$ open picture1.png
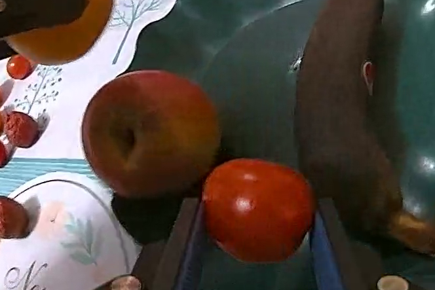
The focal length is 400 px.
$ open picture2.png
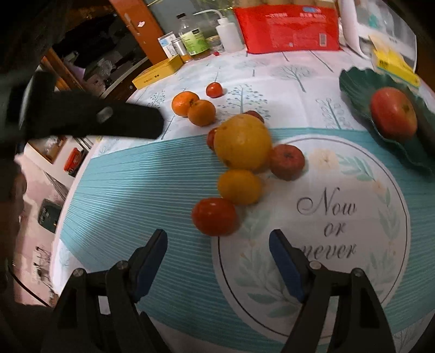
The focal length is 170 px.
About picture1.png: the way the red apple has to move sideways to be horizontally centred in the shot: right.
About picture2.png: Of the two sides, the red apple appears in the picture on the right.
